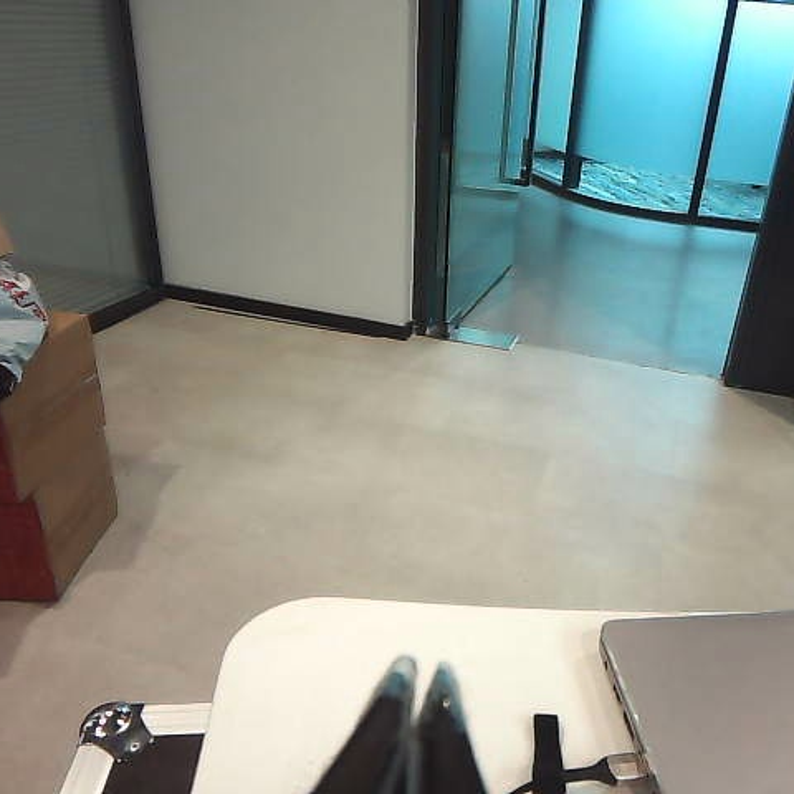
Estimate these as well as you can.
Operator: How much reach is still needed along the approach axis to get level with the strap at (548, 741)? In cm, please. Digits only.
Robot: 17.7
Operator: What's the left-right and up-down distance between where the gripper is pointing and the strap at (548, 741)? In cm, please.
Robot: right: 3.6; down: 24.6
